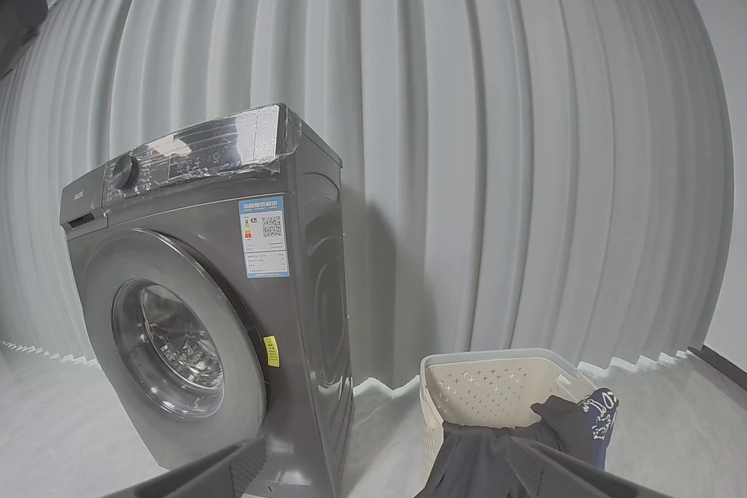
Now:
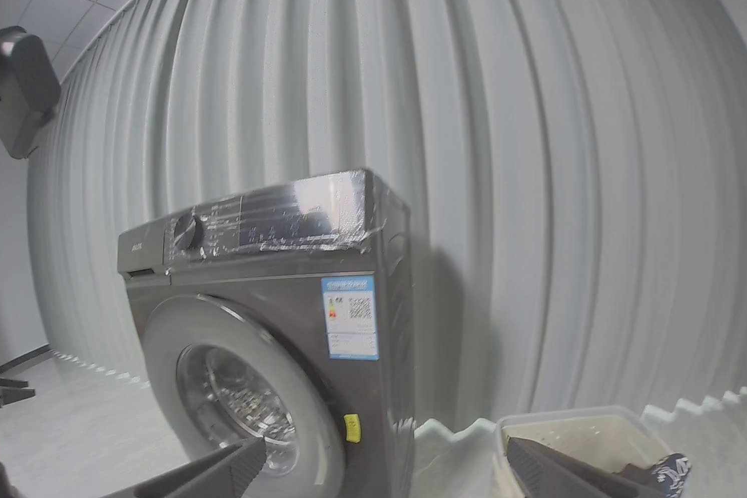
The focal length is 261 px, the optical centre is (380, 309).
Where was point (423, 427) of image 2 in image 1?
[363, 385]
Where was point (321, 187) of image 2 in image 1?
[241, 121]
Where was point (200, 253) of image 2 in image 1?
[135, 190]
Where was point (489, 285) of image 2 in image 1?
[421, 240]
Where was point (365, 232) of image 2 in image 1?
[276, 155]
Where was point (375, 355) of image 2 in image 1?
[286, 272]
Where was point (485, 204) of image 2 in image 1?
[418, 162]
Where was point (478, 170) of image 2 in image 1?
[412, 130]
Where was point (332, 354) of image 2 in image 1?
[249, 274]
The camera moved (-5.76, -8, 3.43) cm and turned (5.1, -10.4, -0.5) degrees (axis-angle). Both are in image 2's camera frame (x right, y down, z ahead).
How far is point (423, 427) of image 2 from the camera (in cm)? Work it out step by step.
Same point in image 1: (363, 385)
Lens distortion: too large to triangulate
Estimated depth ≈ 101.6 cm
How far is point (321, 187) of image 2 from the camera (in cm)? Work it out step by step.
Same point in image 1: (241, 121)
Lens distortion: too large to triangulate
Estimated depth ≈ 29.5 cm
